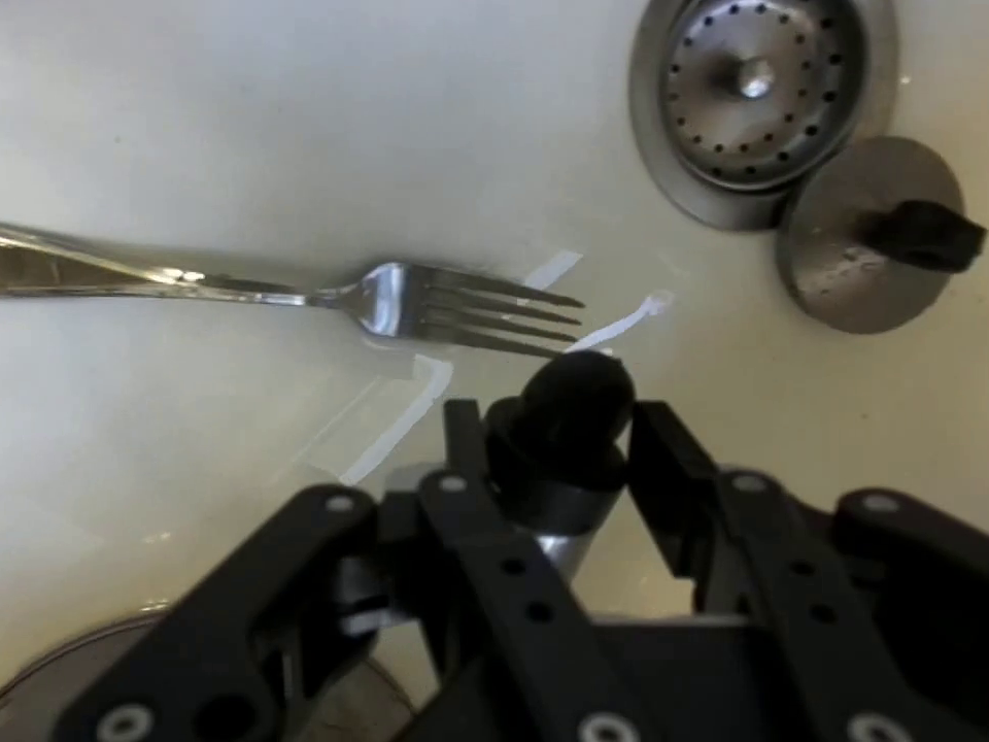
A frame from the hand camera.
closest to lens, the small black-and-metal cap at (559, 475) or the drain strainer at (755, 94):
the small black-and-metal cap
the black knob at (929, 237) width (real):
2.2 centimetres
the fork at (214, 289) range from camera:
24.4 centimetres
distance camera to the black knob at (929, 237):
25.6 centimetres
